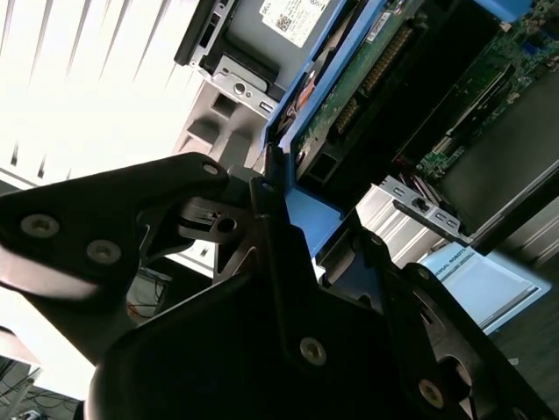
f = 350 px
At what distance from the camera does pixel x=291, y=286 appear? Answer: 7.9 cm
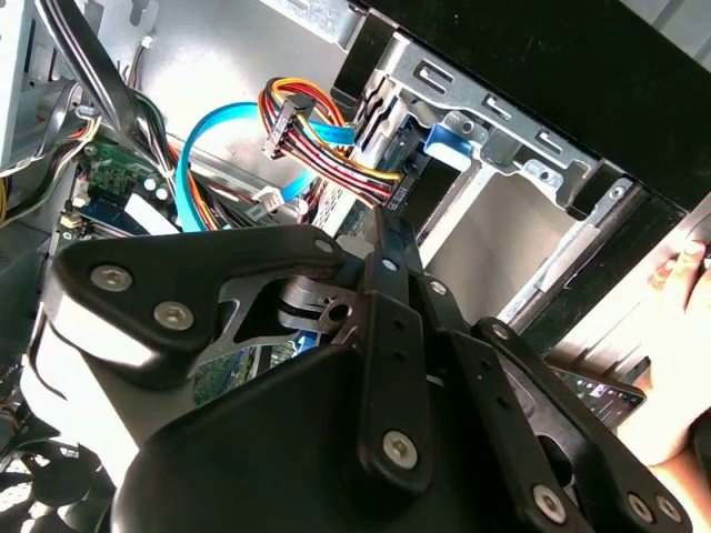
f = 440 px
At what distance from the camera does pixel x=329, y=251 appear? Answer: 11.6 cm
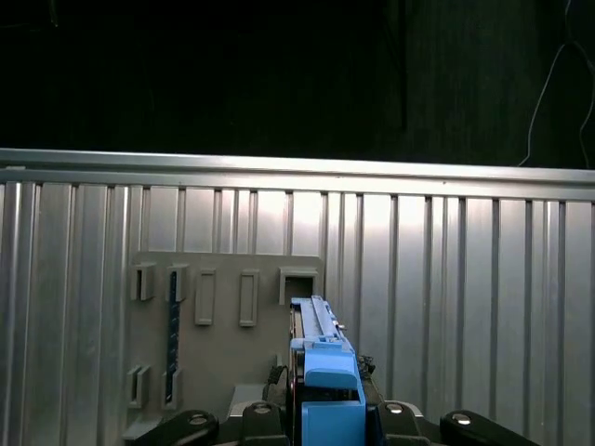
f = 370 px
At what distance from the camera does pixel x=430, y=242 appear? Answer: 41.7 cm
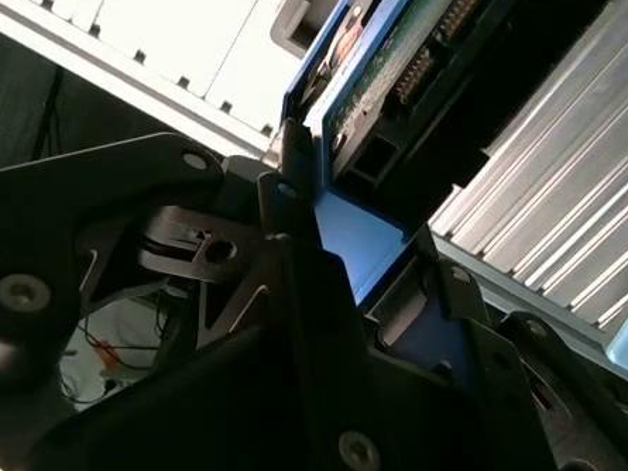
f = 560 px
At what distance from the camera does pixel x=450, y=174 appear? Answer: 12.3 cm
